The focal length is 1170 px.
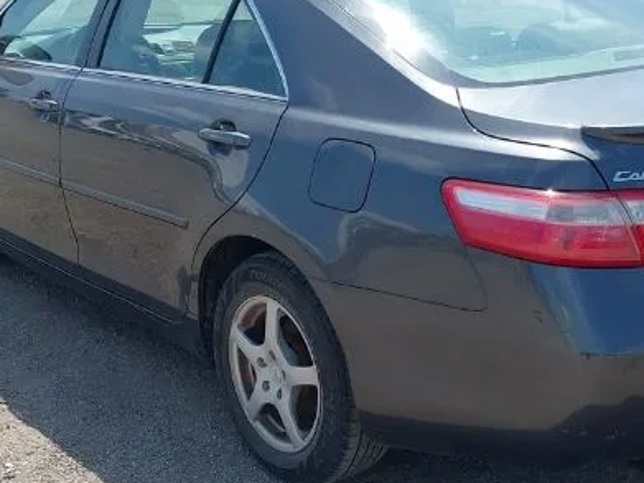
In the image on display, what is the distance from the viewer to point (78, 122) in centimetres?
433

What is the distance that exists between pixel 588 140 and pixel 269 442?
58.7 inches

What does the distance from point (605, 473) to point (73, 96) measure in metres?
2.34

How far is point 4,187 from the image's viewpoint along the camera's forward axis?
5.01 m

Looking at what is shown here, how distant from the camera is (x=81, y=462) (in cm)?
385

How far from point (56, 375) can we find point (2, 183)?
937 mm

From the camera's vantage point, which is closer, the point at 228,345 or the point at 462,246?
the point at 462,246

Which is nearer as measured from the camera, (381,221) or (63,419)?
(381,221)

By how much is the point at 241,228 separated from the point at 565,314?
1158 mm

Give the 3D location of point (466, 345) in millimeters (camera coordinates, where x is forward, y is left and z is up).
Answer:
(2863, -359, -257)

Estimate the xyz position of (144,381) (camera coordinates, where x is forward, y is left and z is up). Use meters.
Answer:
(4.48, 0.68, -0.54)

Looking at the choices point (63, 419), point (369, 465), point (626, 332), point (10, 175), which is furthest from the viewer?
point (10, 175)

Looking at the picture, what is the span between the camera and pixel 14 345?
16.0ft

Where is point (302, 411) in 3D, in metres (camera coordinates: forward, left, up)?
(3.59, 0.06, -0.53)

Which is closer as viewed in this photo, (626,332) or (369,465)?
(626,332)

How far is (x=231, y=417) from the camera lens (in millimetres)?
4045

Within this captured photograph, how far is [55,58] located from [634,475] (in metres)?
2.73

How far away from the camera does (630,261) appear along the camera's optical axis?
270 centimetres

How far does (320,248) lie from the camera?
3175 mm

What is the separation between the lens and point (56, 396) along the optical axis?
4.37m

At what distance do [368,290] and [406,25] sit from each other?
83 cm

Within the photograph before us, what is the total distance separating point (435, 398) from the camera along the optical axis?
298cm

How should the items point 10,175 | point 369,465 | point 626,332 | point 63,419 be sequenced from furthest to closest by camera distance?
point 10,175
point 63,419
point 369,465
point 626,332
